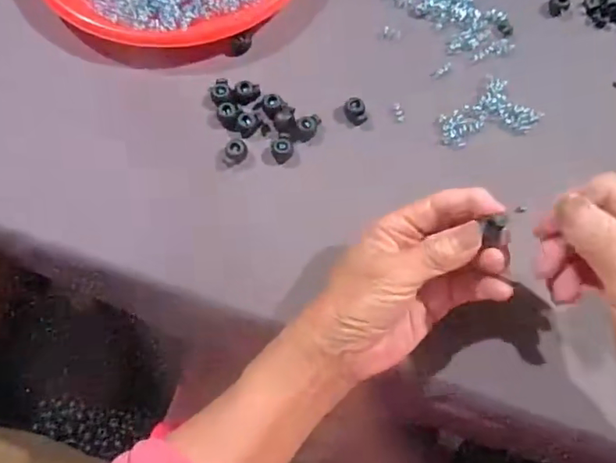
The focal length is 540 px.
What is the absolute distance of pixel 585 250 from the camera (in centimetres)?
26.7

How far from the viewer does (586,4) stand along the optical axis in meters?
0.424

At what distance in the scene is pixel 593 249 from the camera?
264mm

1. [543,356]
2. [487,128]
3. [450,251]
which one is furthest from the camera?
[487,128]

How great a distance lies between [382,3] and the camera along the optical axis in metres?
0.420

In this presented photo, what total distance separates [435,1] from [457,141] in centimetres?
12.0

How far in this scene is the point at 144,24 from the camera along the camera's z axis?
15.64 inches

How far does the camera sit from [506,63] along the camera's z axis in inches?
16.14

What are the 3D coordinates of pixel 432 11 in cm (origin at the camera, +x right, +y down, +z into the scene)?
(9.7, -17.1, 41.7)

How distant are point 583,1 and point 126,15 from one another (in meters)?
0.355

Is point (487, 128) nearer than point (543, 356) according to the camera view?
No

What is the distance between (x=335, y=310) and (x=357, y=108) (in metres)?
0.160

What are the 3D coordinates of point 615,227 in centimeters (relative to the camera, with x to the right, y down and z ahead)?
(15.1, -0.2, 26.3)

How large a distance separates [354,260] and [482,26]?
22.9 cm

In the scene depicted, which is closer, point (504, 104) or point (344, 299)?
point (344, 299)

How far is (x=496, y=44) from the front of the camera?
41.2 cm

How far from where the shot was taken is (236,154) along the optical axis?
37.3 cm

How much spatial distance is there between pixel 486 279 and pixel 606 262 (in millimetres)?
63

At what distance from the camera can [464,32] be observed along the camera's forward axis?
413mm

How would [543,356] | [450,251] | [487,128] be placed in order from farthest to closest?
[487,128] → [543,356] → [450,251]

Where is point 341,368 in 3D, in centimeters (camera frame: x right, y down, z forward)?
(1.9, 7.9, 30.7)

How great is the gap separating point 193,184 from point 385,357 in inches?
7.23
